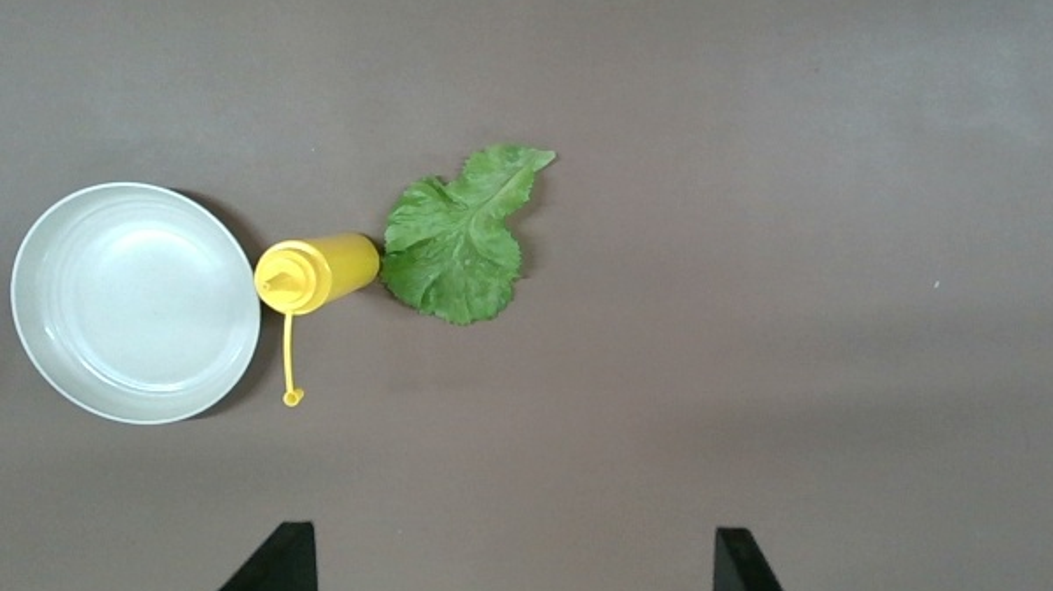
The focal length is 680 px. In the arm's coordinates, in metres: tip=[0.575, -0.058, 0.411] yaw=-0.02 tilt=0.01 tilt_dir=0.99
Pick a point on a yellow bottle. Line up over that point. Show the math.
Yellow bottle: pixel (320, 270)
Going straight down, the gripper lands at: (546, 313)
Gap right in the image ≈ -0.141 m
Gap up in the image ≈ 0.048 m
Image right, in the arm's axes = (cos(yaw), sin(yaw)) = (cos(-0.02), sin(-0.02)) = (1.000, -0.020)
Image up, in the arm's axes = (-sin(yaw), cos(yaw)) = (0.020, 1.000)
Move = gap right · image right + gap up · image up = -0.141 · (1.000, -0.020) + 0.048 · (0.020, 1.000) = (-0.140, 0.051) m
Goal = tip + move = (0.575, -0.058) + (-0.140, 0.051) = (0.435, -0.007) m
Length of the move = √((-0.140)² + 0.051²) = 0.149 m
Lined up to begin with (within 0.02 m)? 0.149 ≥ 0.02, so no
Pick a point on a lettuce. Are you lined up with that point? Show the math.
Lettuce: pixel (457, 239)
Going straight down, the gripper lands at: (546, 313)
Gap right in the image ≈ -0.071 m
Gap up in the image ≈ 0.064 m
Image right, in the arm's axes = (cos(yaw), sin(yaw)) = (cos(-0.02), sin(-0.02)) = (1.000, -0.020)
Image up, in the arm's axes = (-sin(yaw), cos(yaw)) = (0.020, 1.000)
Move = gap right · image right + gap up · image up = -0.071 · (1.000, -0.020) + 0.064 · (0.020, 1.000) = (-0.070, 0.065) m
Goal = tip + move = (0.575, -0.058) + (-0.070, 0.065) = (0.505, 0.007) m
Length of the move = √((-0.070)² + 0.065²) = 0.096 m
Lined up (within 0.02 m)? 0.096 ≥ 0.02, so no
